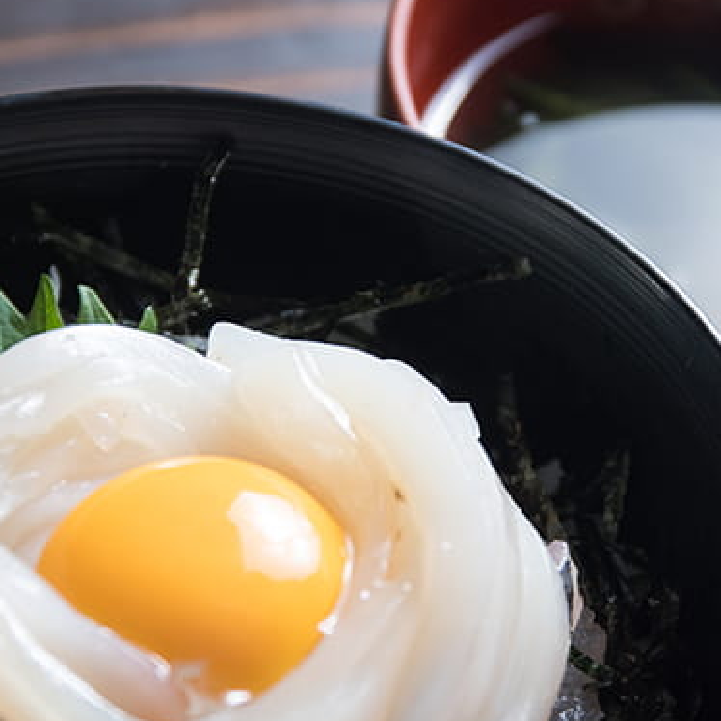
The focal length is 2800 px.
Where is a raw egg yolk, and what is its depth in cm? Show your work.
Location: (203, 567)
Endpoints: (53, 536), (338, 594)
Apparent span = √((338 - 53)² + (594 - 536)²) = 291 px
Real span ≈ 3.4 cm
Distance from the camera = focal length · real span / apparent span = 2800 · 3.4 / 291 = 32.7 cm
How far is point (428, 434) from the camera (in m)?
0.332
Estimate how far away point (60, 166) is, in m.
0.378
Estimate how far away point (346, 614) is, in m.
0.324
